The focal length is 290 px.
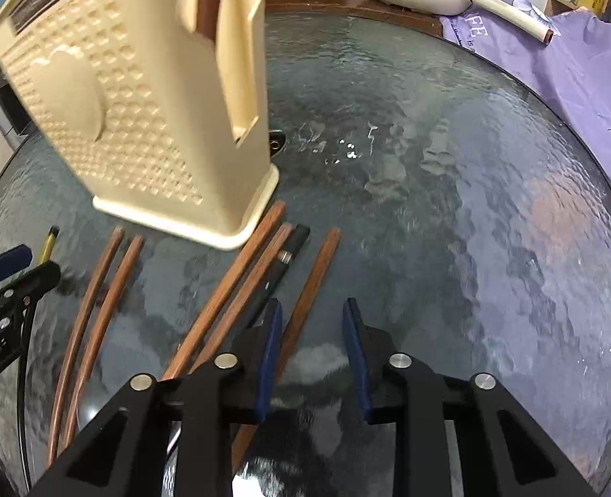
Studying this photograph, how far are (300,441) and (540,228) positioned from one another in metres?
0.20

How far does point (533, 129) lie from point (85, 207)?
432 mm

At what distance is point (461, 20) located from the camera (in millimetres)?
388

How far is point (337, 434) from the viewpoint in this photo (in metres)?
0.11

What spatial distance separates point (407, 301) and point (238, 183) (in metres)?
0.10

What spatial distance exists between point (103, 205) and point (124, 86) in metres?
0.13

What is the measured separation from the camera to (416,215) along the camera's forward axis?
0.16 metres

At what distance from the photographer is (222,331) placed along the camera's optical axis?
12.5 centimetres

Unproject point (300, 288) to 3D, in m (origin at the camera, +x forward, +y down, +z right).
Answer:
(0.142, 0.020, -0.003)

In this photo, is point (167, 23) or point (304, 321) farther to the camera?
point (304, 321)

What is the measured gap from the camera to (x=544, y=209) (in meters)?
0.16

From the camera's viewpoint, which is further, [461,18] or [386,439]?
[461,18]

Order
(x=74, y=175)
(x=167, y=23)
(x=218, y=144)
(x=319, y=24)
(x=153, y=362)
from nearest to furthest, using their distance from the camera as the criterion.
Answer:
(x=167, y=23) < (x=218, y=144) < (x=153, y=362) < (x=74, y=175) < (x=319, y=24)

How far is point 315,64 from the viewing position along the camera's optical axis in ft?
0.86

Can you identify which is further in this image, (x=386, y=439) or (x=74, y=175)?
(x=74, y=175)

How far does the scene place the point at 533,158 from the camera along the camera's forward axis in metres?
0.19

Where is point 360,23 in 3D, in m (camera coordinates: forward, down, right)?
(0.355, -0.365, 0.089)

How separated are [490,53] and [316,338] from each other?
0.61 m

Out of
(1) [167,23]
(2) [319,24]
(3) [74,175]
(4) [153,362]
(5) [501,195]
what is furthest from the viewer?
(2) [319,24]

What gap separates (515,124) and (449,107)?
84mm

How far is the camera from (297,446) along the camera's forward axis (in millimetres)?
105

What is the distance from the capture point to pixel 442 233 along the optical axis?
0.510ft

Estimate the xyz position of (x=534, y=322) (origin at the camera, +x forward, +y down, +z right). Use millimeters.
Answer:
(125, 46, 135)
